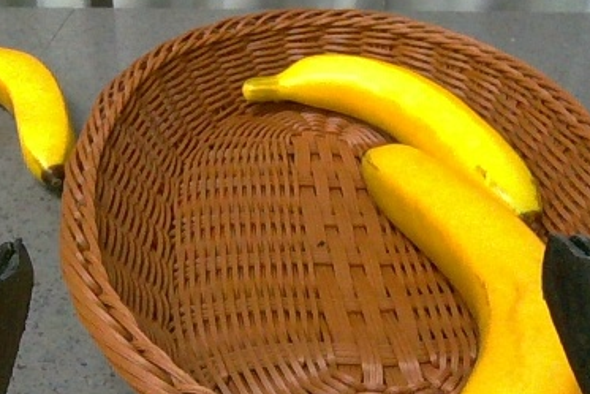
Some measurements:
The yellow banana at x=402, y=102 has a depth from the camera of 14.8 inches.
